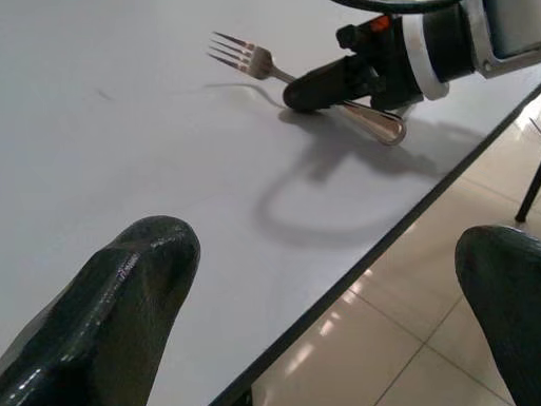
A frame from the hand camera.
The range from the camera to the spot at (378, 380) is 833 mm.
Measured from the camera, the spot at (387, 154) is 261 mm away.
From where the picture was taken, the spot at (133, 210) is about 243 mm away.
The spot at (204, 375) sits 174 mm from the camera.
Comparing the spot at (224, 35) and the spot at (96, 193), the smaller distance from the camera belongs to the spot at (96, 193).
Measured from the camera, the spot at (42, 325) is 62 mm away.
